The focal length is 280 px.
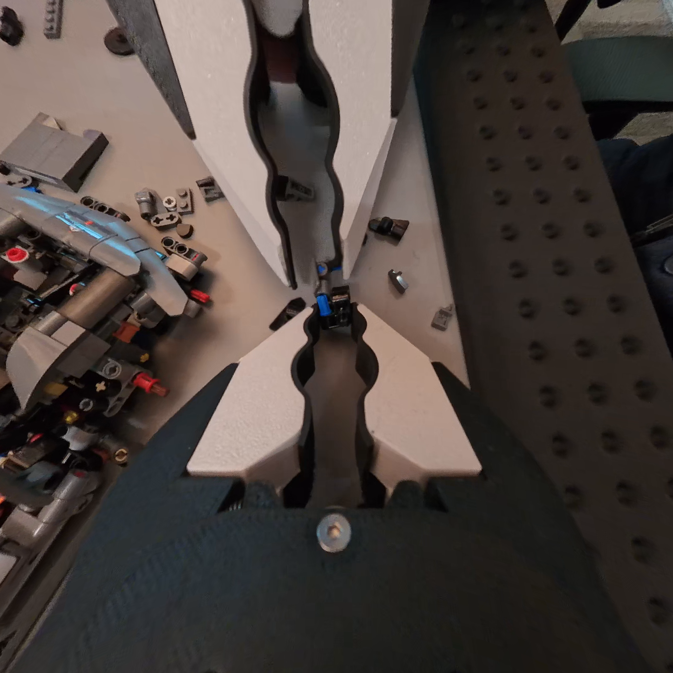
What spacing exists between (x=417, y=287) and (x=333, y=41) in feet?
0.364

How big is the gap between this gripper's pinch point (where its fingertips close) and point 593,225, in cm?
14.9

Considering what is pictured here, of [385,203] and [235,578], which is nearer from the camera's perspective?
[235,578]

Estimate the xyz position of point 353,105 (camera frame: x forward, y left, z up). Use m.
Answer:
(0.095, -0.006, 0.077)

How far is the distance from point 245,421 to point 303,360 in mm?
32

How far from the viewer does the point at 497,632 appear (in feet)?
0.128

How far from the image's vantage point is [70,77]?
18.6cm

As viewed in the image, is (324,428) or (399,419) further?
(324,428)

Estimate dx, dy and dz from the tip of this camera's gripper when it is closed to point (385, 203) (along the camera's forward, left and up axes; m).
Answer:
(0.025, -0.031, 0.067)

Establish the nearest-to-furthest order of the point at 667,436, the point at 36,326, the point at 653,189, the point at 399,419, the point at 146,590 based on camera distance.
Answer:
the point at 146,590 < the point at 399,419 < the point at 36,326 < the point at 667,436 < the point at 653,189

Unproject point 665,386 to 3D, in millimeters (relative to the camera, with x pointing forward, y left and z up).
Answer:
(136, -158, -24)

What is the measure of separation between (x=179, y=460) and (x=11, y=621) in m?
0.121

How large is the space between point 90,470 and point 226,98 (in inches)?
5.98

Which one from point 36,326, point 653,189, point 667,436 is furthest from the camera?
point 653,189

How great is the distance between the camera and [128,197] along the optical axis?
16.9 centimetres

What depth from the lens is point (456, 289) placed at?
159 mm

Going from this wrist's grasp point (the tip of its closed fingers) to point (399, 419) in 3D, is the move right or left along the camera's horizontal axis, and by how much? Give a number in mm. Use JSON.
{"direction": "right", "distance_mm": 17}

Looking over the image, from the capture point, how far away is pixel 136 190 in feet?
0.559

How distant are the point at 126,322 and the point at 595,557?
22.6cm

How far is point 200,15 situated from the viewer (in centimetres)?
8.1

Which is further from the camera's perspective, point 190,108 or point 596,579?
point 190,108

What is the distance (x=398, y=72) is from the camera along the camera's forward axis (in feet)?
0.301

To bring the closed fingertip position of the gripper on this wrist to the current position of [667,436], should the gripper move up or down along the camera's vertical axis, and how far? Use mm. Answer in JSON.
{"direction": "down", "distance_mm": 62}

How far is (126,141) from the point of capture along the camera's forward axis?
0.583ft

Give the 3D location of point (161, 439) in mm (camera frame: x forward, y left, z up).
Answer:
(69, 43, -25)

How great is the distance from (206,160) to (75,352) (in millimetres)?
85

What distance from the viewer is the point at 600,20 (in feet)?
4.036
